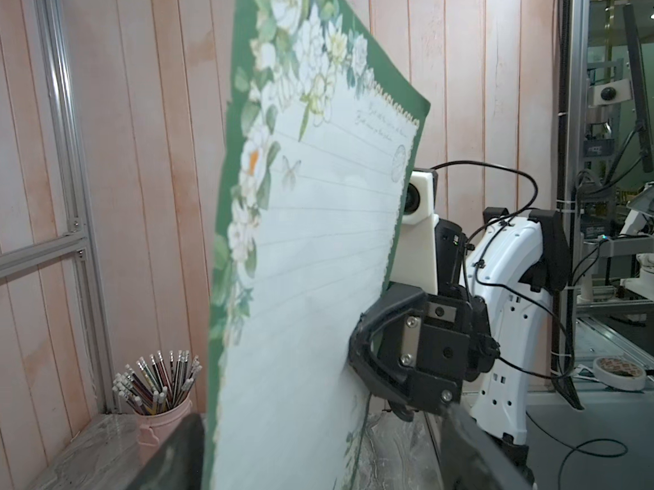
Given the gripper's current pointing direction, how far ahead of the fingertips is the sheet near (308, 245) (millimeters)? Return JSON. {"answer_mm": 48}
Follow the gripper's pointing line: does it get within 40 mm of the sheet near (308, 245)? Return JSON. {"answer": true}
